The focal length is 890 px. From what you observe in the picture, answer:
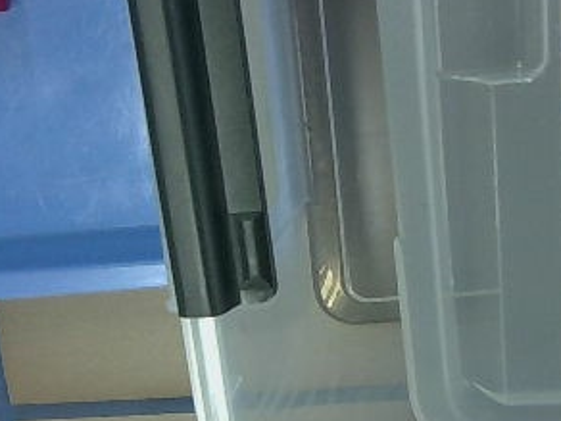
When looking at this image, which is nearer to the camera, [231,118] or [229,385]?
[231,118]

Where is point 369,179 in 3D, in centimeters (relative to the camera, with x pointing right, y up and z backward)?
(4.5, 1.6, -44.9)

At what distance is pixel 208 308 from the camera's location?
0.29m

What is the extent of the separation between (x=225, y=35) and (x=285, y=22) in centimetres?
16.4

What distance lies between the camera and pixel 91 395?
1.637ft

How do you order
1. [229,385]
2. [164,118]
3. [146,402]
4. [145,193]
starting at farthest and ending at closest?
[146,402], [145,193], [229,385], [164,118]

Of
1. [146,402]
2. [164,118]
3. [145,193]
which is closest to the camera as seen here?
[164,118]

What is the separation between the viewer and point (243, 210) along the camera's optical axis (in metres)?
0.28

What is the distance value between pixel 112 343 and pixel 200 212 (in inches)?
9.10

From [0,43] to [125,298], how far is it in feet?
0.47

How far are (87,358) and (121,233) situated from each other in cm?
7.7

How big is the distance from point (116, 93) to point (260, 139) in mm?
187

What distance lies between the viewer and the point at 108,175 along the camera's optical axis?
462mm

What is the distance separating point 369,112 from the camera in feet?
1.45

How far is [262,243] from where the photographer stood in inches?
11.31

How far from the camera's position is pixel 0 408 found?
0.51m

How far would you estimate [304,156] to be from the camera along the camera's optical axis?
446mm

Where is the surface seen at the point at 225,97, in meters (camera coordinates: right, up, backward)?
(-0.017, 0.035, -0.274)

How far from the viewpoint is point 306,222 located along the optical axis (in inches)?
17.91

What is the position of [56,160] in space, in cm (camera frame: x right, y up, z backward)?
(-11.3, 2.5, -46.3)

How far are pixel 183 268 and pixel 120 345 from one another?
0.22 meters

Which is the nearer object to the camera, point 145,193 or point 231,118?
point 231,118

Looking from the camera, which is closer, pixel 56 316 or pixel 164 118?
pixel 164 118
